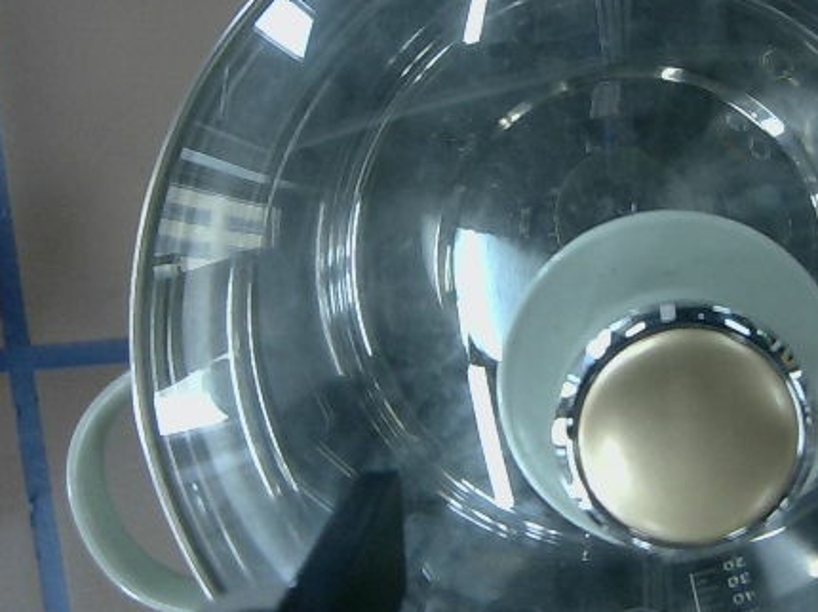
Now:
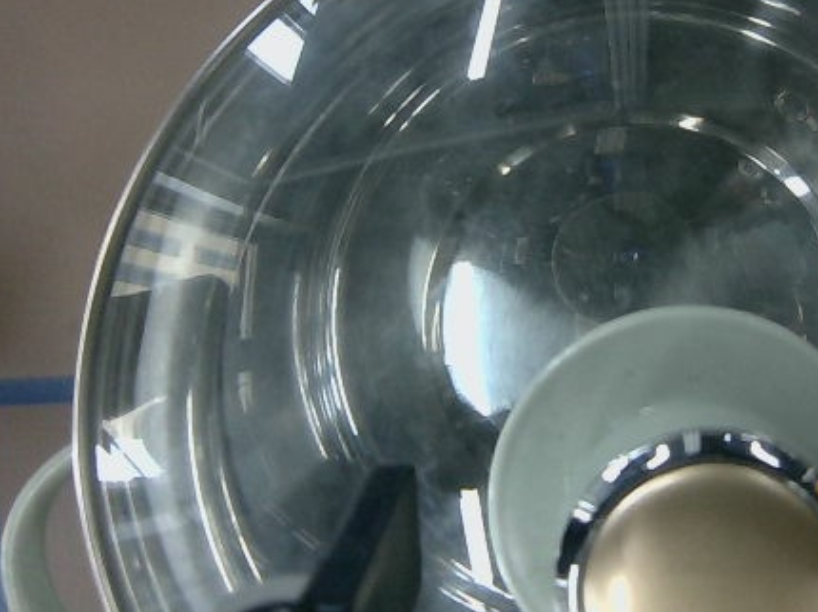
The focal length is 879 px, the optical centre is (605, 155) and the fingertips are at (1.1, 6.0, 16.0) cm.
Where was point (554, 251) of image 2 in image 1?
[552, 199]
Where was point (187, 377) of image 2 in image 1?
[227, 336]
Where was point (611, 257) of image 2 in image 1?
[606, 201]
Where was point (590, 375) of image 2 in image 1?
[579, 272]
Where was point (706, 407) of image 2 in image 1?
[680, 296]
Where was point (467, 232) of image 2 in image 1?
[472, 184]
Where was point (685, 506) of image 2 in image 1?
[662, 364]
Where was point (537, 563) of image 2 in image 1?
[540, 439]
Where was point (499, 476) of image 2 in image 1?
[506, 370]
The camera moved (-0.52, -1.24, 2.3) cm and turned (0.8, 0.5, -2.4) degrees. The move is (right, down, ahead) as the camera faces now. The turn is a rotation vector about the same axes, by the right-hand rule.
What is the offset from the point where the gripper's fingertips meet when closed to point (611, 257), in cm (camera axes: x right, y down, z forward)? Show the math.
Same point in image 1: (606, 201)
Lens distortion: small
With the camera's turn undone = (606, 201) rotated by (-0.8, -0.5, 2.4) degrees = (596, 213)
Shift in y = 213 - 257 = -44 px
Pixels from centre = 213 - 155 = 58 px
Depth = (focal length · move down - pixels from centre · move ahead) / shift = (879 · (-1.24) - 58 · 2.3) / (-44) = (-1089.96 - 133.4) / (-44) = -1223.36 / (-44) = 27.8 cm
Right of the camera = (x - centre x) · depth / focal length = (611 - 605) · 27.8 / 879 = 0.2 cm
Down from the camera = (y - centre y) · depth / focal length = (257 - 155) · 27.8 / 879 = 3.2 cm
From the fingertips = (right, down, depth) - fingertips = (0.2, 3.2, 27.8) - (1.1, 6.0, 16.0) = (-0.9, -2.8, 11.8) cm
Between the fingers? no
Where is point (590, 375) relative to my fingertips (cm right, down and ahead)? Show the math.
Same point in image 1: (579, 272)
Lens distortion: small
With the camera's turn undone = (579, 272) rotated by (-0.8, -0.5, 2.4) degrees = (566, 283)
Shift in y = 283 - 375 = -92 px
Pixels from centre = 283 - 155 = 128 px
Depth = (focal length · move down - pixels from centre · move ahead) / shift = (879 · (-1.24) - 128 · 2.3) / (-92) = (-1089.96 - 294.4) / (-92) = -1384.36 / (-92) = 15.0 cm
Right of the camera = (x - centre x) · depth / focal length = (590 - 605) · 15.0 / 879 = -0.3 cm
Down from the camera = (y - centre y) · depth / focal length = (375 - 155) · 15.0 / 879 = 3.8 cm
From the fingertips = (right, down, depth) - fingertips = (-0.3, 3.8, 15.0) - (1.1, 6.0, 16.0) = (-1.4, -2.2, -1.0) cm
Between the fingers? no
